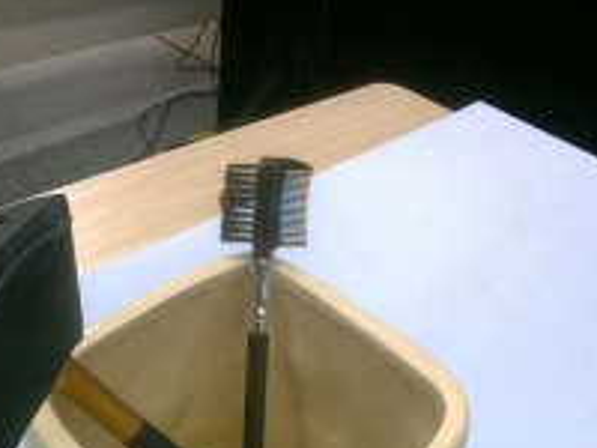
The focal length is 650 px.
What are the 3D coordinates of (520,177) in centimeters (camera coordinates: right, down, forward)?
(16.3, -3.4, 47.2)

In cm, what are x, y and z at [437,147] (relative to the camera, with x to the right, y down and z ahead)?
(10.6, -5.8, 49.1)

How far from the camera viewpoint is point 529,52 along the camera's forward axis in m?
1.131

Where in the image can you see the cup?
[347,410]

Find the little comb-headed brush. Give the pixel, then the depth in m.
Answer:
(264, 255), 0.185 m

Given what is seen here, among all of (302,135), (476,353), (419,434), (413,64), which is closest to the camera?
(419,434)

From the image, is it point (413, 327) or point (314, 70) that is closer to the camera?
point (413, 327)

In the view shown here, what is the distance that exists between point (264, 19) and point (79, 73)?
65.5cm

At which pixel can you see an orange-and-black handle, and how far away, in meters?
(138, 434), 0.156 meters

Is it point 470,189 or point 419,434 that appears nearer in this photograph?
point 419,434

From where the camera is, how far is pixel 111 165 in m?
1.642

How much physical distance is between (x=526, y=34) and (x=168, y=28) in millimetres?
971

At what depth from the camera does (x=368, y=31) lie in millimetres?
1394

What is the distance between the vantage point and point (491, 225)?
16.43 inches

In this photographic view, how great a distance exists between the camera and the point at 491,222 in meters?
0.419

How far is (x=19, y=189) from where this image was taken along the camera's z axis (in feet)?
4.963

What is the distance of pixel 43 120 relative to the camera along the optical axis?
1675mm

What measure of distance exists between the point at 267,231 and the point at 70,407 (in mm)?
67

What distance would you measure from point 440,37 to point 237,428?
1172 mm

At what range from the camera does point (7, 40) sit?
4.519ft
